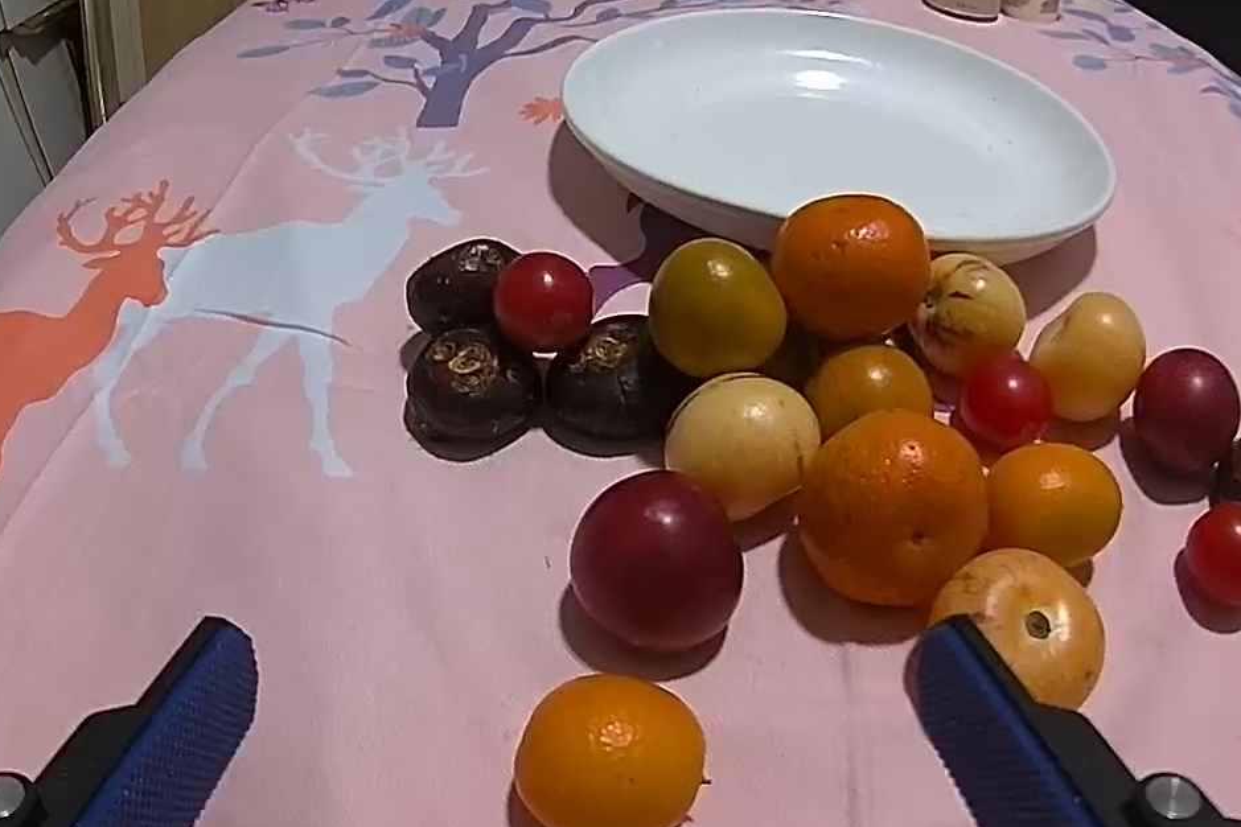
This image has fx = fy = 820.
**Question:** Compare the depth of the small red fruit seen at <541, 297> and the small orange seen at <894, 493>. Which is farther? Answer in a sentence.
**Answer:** The small red fruit is the more distant one.

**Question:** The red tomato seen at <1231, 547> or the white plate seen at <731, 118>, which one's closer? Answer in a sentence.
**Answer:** The red tomato is nearer the lens.

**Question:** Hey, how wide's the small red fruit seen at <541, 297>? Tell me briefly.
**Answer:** Just about 29 mm.

